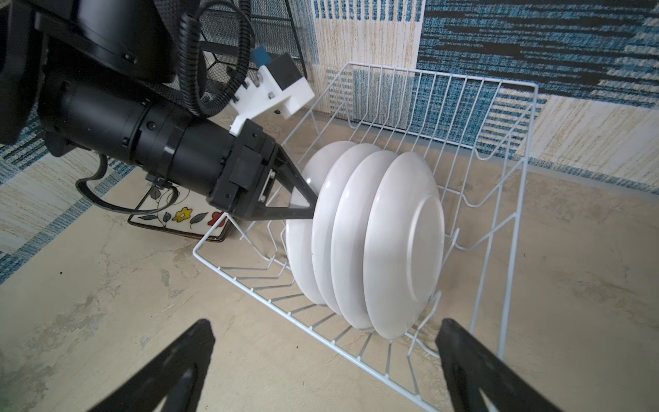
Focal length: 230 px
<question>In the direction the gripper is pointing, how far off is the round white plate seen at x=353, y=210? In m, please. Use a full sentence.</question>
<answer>The axial distance from the jaws to the round white plate seen at x=353, y=210 is 0.133 m.</answer>
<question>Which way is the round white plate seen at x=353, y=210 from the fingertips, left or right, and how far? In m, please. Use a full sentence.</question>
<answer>The horizontal offset in the image from the tool tip to the round white plate seen at x=353, y=210 is 0.025 m right.</answer>
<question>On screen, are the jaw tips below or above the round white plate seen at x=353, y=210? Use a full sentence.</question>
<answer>The jaw tips appear below the round white plate seen at x=353, y=210 in the picture.</answer>
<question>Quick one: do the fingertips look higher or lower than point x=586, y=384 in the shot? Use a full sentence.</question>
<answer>The fingertips are higher in the shot.</answer>
